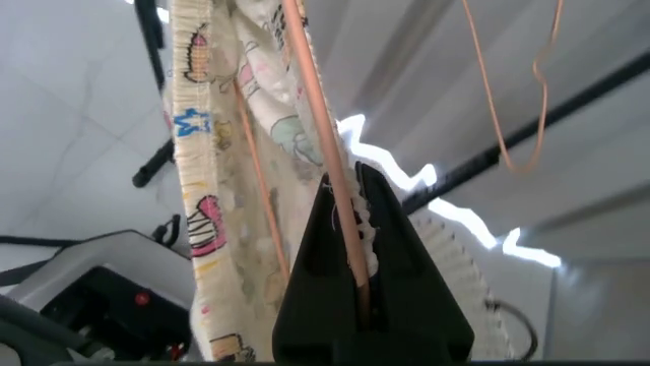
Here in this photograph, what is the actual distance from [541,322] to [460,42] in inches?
45.41

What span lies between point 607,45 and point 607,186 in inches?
16.88

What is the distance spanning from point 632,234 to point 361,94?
3.083 feet

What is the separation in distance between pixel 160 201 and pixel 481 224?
116.1 centimetres

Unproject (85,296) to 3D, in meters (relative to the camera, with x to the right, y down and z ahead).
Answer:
(-0.519, 0.250, 0.707)

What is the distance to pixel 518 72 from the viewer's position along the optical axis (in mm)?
766

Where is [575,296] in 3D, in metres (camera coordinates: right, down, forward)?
(0.997, 0.449, 1.269)

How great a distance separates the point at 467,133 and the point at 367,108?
1.099 feet

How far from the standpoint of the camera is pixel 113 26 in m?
1.187

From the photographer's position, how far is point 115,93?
1.124 metres

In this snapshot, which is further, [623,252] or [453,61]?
[623,252]

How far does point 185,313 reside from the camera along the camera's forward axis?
743 mm

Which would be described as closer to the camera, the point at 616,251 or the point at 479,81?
the point at 479,81

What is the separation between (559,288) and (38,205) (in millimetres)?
1894

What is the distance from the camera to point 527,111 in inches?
32.52

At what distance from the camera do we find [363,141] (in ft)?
4.092

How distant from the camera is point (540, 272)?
4.377 feet

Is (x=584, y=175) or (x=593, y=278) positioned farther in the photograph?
(x=593, y=278)

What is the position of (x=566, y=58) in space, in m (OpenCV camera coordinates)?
(0.523, -0.266, 0.692)

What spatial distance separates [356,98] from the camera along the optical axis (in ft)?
3.637

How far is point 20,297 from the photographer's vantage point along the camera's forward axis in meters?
0.652
